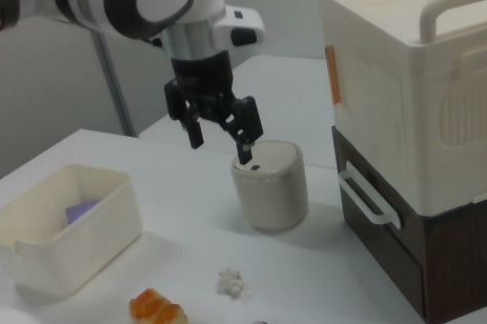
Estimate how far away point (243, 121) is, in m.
0.844
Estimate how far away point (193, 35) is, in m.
0.771
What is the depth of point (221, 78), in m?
0.828
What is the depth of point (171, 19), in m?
0.714
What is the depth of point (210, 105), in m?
0.856
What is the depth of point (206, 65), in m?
0.806
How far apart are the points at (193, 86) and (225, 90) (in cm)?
4.3
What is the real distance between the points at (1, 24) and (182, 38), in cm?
19.5
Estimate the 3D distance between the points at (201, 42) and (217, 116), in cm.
11.3
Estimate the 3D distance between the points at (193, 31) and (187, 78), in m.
0.071
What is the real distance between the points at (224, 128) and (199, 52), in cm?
11.9
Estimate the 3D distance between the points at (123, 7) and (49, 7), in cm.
11.5
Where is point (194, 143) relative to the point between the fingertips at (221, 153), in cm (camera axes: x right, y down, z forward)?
-4.2, -1.5, 0.9
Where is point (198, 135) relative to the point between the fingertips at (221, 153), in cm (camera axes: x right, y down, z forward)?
-3.6, -2.7, 1.1
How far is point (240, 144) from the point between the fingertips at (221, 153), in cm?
6.1
